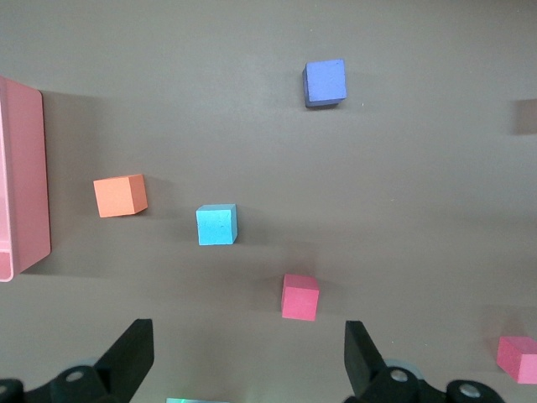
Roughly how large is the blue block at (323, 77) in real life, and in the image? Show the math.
True size ~ 6.5 cm
Opposite edges: (322, 61), (326, 104)
Apparent size = sqrt((326 - 322)**2 + (104 - 61)**2) = 43 px
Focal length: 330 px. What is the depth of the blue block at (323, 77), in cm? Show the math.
Distance = focal length * true size / apparent size = 330 * 6.5 / 43 = 49.9 cm
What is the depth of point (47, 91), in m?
0.56
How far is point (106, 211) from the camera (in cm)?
53.8
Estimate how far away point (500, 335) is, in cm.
64.1
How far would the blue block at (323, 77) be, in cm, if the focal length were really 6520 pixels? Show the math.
Distance = focal length * true size / apparent size = 6520 * 6.5 / 43 = 985.6 cm
